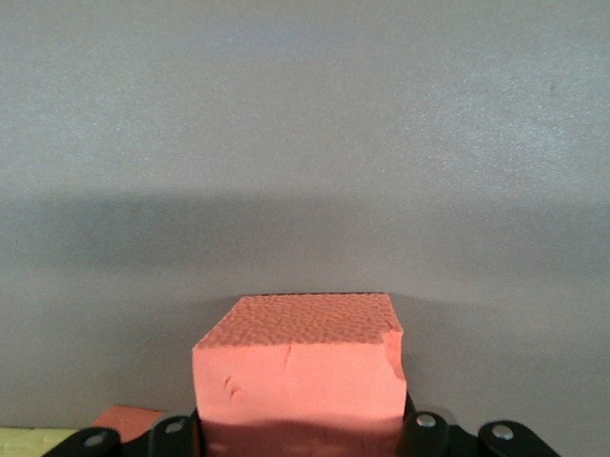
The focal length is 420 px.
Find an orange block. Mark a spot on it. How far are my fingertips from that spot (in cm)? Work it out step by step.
Where the fingertips would meet: at (311, 380), depth ≈ 16.4 cm
Orange block: at (299, 380), depth ≈ 9.9 cm
Ahead = object depth − fingertip depth = 9.9 − 16.4 = -6.5 cm
Right of the fingertips ≈ 0.1 cm
Down from the fingertips ≈ -2.4 cm
Straight-line distance = √(ahead² + right² + down²) = √((-6.5)² + 0.1² + (-2.4)²) = 6.9 cm
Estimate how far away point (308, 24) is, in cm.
15.6
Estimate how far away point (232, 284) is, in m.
0.169
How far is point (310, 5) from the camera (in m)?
0.155
